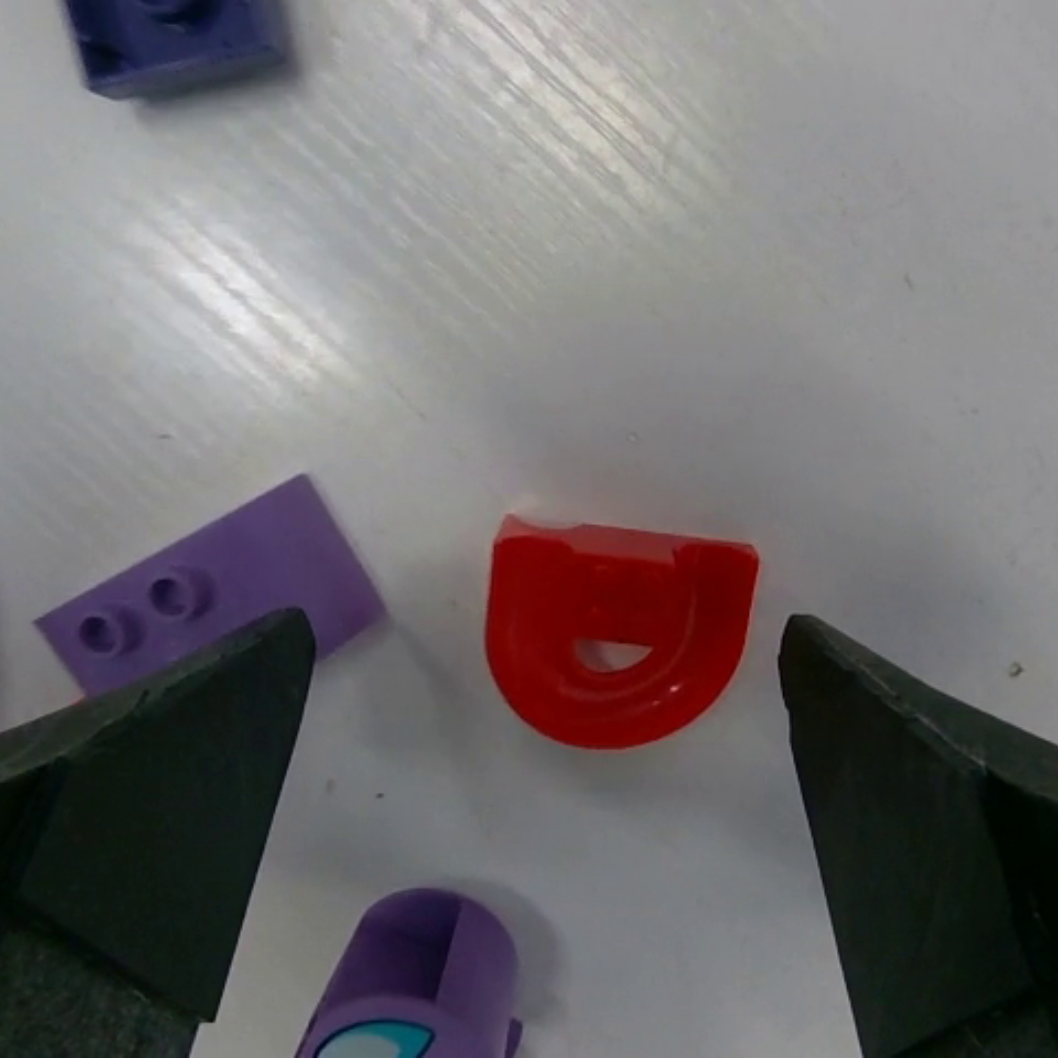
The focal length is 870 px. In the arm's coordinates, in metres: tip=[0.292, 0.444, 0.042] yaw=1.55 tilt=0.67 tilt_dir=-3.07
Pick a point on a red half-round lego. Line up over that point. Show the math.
Red half-round lego: at (622, 629)
Where the gripper would land: (545, 624)
Offset right in the image ≈ 0.014 m
Offset up in the image ≈ -0.002 m
Image right, in the arm's axes = (cos(yaw), sin(yaw)) = (cos(1.55), sin(1.55)) = (0.021, 1.000)
Image up, in the arm's axes = (-sin(yaw), cos(yaw)) = (-1.000, 0.021)
Move = offset right × image right + offset up × image up = 0.014 × (0.021, 1.000) + (-0.002) × (-1.000, 0.021) = (0.002, 0.014) m
Goal = tip + move = (0.292, 0.444) + (0.002, 0.014) = (0.294, 0.458) m
Length of the move = √(0.002² + 0.014²) = 0.014 m
Lined up before moving (within 0.02 m)? 0.014 < 0.02, so yes
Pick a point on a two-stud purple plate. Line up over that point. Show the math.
Two-stud purple plate: at (210, 600)
Where the gripper would land: (545, 624)
Offset right in the image ≈ -0.059 m
Offset up in the image ≈ 0.004 m
Image right, in the arm's axes = (cos(yaw), sin(yaw)) = (cos(1.55), sin(1.55)) = (0.021, 1.000)
Image up, in the arm's axes = (-sin(yaw), cos(yaw)) = (-1.000, 0.021)
Move = offset right × image right + offset up × image up = -0.059 × (0.021, 1.000) + 0.004 × (-1.000, 0.021) = (-0.005, -0.059) m
Goal = tip + move = (0.292, 0.444) + (-0.005, -0.059) = (0.287, 0.385) m
Length of the move = √((-0.005)² + (-0.059)²) = 0.059 m
Lined up before moving (within 0.02 m)? 0.059 ≥ 0.02, so no
